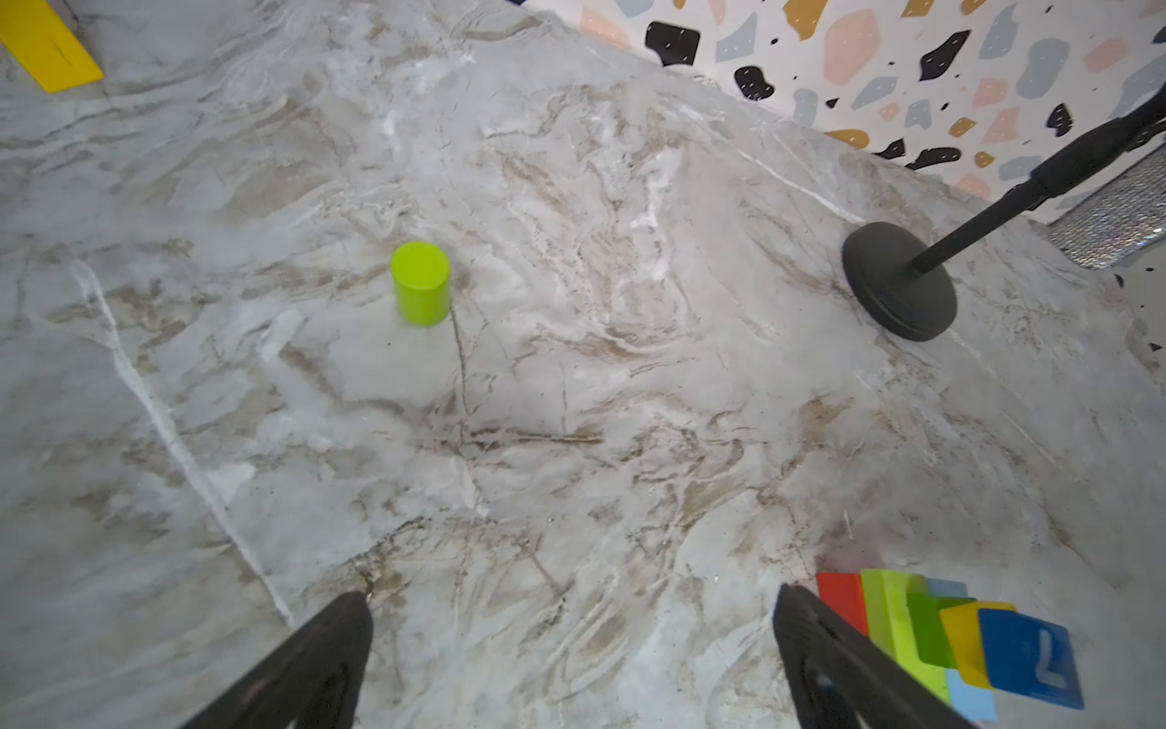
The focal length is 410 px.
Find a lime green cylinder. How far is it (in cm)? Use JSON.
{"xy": [419, 284], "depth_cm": 21.3}
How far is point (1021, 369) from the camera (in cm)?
39.6
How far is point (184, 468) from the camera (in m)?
0.19
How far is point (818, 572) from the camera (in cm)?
26.0
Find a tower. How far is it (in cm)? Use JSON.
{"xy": [934, 636], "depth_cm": 20.1}
